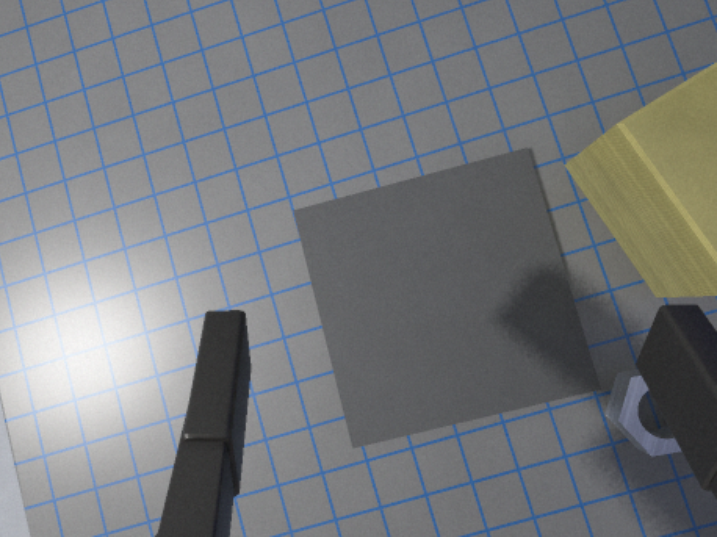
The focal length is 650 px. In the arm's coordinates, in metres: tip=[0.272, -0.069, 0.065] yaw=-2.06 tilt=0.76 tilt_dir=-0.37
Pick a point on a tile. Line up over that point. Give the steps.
Tile: at (443, 299)
Going straight down, the gripper lands at: (422, 325)
Gap right in the picture ≈ 0.007 m
Gap up in the picture ≈ 0.010 m
Picture right, in the arm's axes = (cos(yaw), sin(yaw)) = (cos(-2.06), sin(-2.06)) = (-0.470, -0.883)
Picture up, in the arm's axes = (-sin(yaw), cos(yaw)) = (0.883, -0.470)
Move = gap right * picture right + gap up * picture up = 0.007 * (-0.470, -0.883) + 0.010 * (0.883, -0.470) = (0.006, -0.011) m
New position = tip + move = (0.272, -0.069) + (0.006, -0.011) = (0.278, -0.080) m
Distance to move = sqrt(0.006^2 + (-0.011)^2) = 0.013 m
Lined up before the move (within 0.02 m)? 0.013 < 0.02, so yes
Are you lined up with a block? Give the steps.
Block: at (661, 187)
Going straight down, the gripper lands at: (422, 325)
Gap right in the picture ≈ 0.063 m
Gap up in the picture ≈ 0.039 m
Picture right, in the arm's axes = (cos(yaw), sin(yaw)) = (cos(-2.06), sin(-2.06)) = (-0.470, -0.883)
Picture up, in the arm's axes = (-sin(yaw), cos(yaw)) = (0.883, -0.470)
Move = gap right * picture right + gap up * picture up = 0.063 * (-0.470, -0.883) + 0.039 * (0.883, -0.470) = (0.005, -0.074) m
New position = tip + move = (0.272, -0.069) + (0.005, -0.074) = (0.277, -0.143) m
Distance to move = sqrt(0.005^2 + (-0.074)^2) = 0.074 m
Lined up (within 0.02 m)? 0.074 >= 0.02, so no
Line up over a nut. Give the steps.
Nut: at (628, 418)
Going straight down, the gripper lands at: (422, 325)
Gap right in the picture ≈ 0.065 m
Gap up in the picture ≈ -0.030 m
Picture right, in the arm's axes = (cos(yaw), sin(yaw)) = (cos(-2.06), sin(-2.06)) = (-0.470, -0.883)
Picture up, in the arm's axes = (-sin(yaw), cos(yaw)) = (0.883, -0.470)
Move = gap right * picture right + gap up * picture up = 0.065 * (-0.470, -0.883) + (-0.030) * (0.883, -0.470) = (-0.057, -0.043) m
New position = tip + move = (0.272, -0.069) + (-0.057, -0.043) = (0.215, -0.112) m
Distance to move = sqrt((-0.057)^2 + (-0.043)^2) = 0.071 m
Lined up before the move (within 0.02 m)? 0.071 >= 0.02, so no
